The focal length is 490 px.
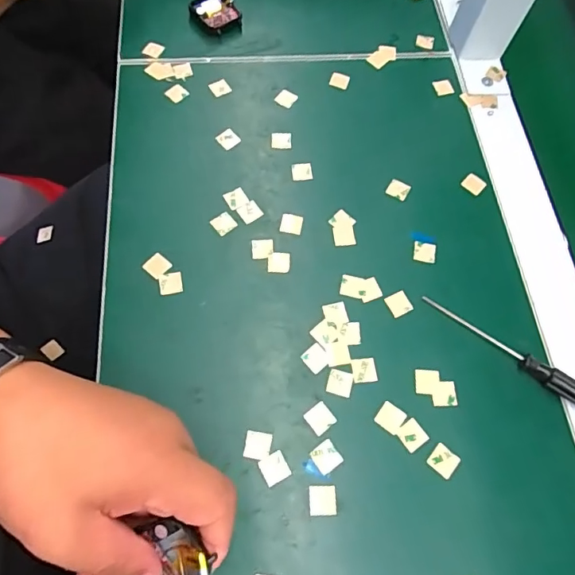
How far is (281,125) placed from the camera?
0.40 m

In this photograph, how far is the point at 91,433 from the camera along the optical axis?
224 millimetres

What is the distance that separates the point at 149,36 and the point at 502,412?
0.41 m

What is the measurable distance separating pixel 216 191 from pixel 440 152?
0.19 metres

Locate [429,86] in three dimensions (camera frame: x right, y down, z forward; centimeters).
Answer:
(12.6, -18.0, 43.0)

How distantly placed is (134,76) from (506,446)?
0.40 m

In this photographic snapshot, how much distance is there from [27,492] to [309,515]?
0.15 meters

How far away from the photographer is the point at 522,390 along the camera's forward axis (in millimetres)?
328

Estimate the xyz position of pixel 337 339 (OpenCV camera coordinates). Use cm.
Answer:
(3.3, 3.4, 33.6)

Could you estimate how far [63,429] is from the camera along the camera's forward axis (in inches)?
8.73

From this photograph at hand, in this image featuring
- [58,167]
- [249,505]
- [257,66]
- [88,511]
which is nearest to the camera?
[88,511]

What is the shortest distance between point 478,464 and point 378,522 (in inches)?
2.81

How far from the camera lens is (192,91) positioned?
1.345ft

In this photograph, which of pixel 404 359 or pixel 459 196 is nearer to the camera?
pixel 404 359

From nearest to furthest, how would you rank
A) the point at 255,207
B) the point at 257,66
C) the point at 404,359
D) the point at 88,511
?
1. the point at 88,511
2. the point at 404,359
3. the point at 255,207
4. the point at 257,66

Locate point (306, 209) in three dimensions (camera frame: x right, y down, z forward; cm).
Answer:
(1.4, -6.0, 37.1)

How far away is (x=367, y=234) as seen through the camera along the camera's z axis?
36.8 centimetres

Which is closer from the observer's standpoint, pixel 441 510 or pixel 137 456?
pixel 137 456

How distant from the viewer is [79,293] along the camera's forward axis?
419 millimetres

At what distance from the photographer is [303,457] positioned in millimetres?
306

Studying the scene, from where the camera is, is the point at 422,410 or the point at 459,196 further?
the point at 459,196

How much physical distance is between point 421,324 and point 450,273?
0.04m

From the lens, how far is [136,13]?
439 millimetres
